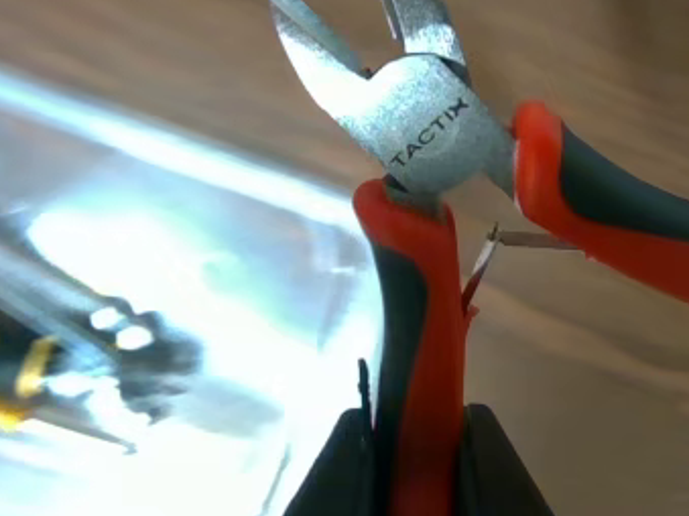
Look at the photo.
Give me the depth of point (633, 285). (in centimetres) Roughly 28.2 centimetres from the viewpoint.
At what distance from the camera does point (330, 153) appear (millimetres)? Its depth is about 275 millimetres.
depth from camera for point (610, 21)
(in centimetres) Approximately 25.7 centimetres.
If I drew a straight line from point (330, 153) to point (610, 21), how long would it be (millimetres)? The distance is about 128 millimetres.
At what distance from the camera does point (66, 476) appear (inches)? Around 12.4 inches.
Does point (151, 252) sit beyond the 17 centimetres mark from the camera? yes
